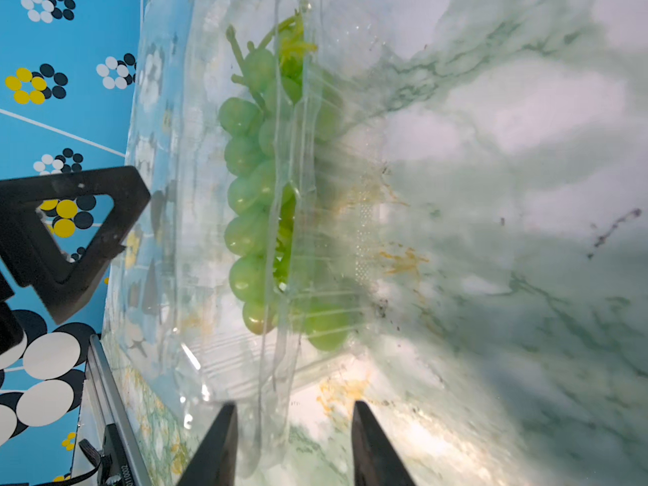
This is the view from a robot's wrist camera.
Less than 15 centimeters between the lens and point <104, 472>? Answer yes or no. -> no
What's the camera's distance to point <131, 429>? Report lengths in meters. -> Looks like 0.359 meters.
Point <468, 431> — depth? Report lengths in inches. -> It's about 4.6 inches away.
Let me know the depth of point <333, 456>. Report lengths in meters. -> Around 0.154 meters.
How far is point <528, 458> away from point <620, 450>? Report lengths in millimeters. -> About 21 millimeters, straight-line.
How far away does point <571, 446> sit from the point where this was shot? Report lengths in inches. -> I'd say 3.9 inches.
